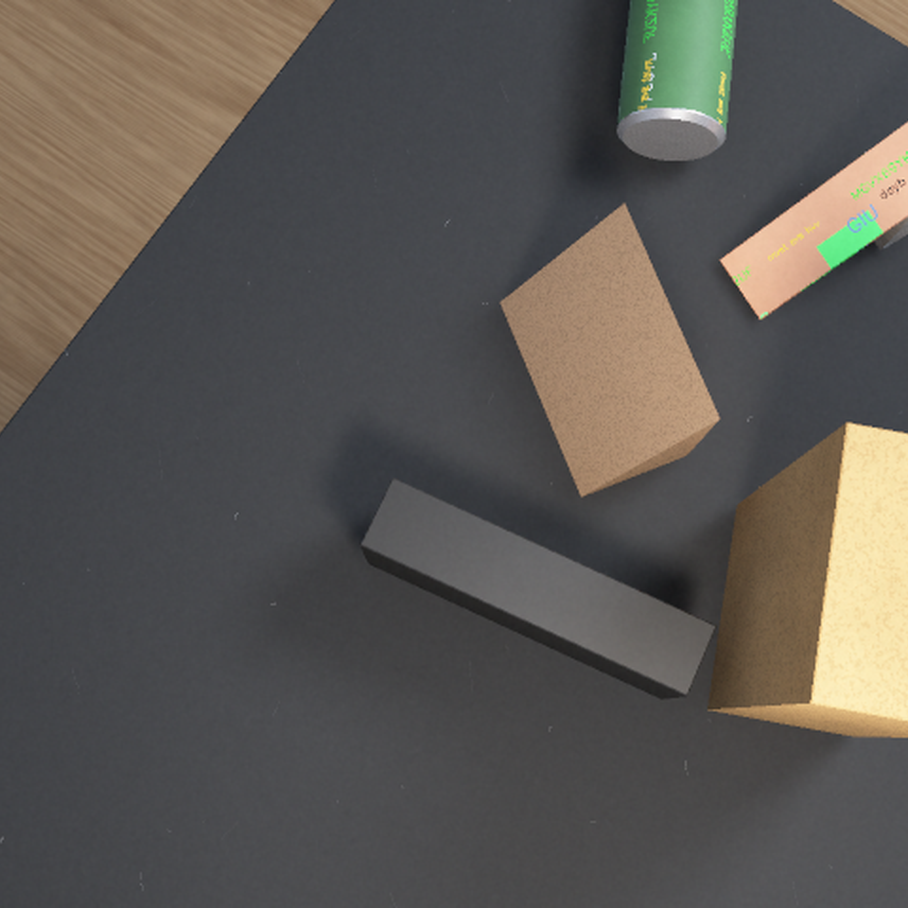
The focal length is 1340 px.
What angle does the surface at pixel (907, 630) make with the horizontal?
0°
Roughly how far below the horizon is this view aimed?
78°
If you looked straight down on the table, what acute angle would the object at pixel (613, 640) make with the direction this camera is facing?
68°
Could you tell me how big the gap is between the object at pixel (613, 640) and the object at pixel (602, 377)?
4.9 cm
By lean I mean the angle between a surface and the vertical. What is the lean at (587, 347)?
35°
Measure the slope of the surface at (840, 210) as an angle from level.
31°
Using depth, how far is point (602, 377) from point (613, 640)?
15.8 cm
